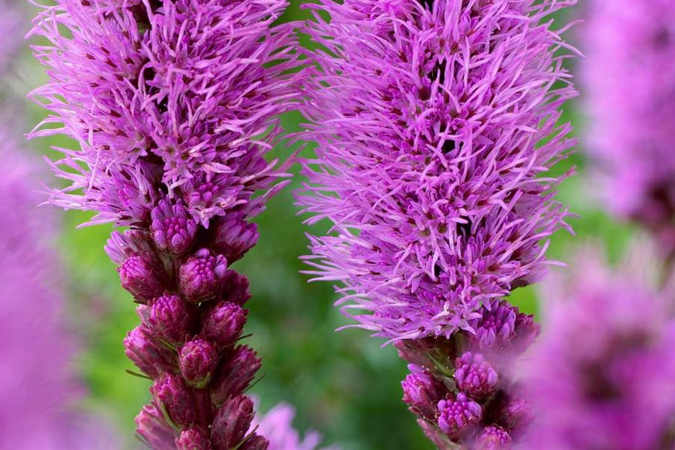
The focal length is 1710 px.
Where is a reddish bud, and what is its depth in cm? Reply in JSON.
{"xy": [141, 278], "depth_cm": 34.7}
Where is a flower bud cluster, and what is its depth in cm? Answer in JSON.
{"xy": [472, 382], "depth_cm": 34.1}
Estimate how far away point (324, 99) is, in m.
0.348
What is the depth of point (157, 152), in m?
0.339
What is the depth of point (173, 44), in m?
0.336
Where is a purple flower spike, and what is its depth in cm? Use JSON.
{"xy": [165, 41], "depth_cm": 33.4}
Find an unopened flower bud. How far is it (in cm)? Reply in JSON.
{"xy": [173, 228], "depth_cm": 34.4}
